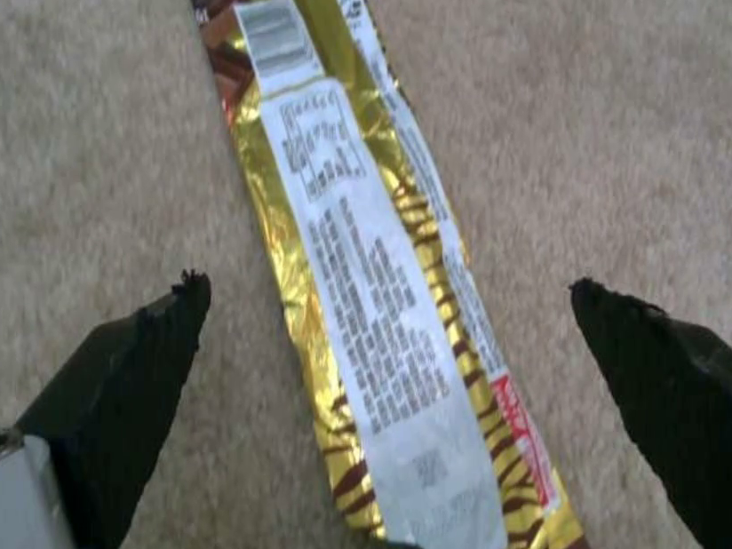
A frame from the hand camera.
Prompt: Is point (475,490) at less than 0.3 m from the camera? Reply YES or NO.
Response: YES.

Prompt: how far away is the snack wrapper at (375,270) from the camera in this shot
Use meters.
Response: 0.138 m.

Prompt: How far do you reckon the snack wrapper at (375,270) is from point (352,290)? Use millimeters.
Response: 9 mm.

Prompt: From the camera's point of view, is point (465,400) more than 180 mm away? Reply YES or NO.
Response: NO.

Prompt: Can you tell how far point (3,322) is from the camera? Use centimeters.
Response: 11.6 cm.

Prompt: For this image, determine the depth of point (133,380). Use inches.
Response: 3.3 in.

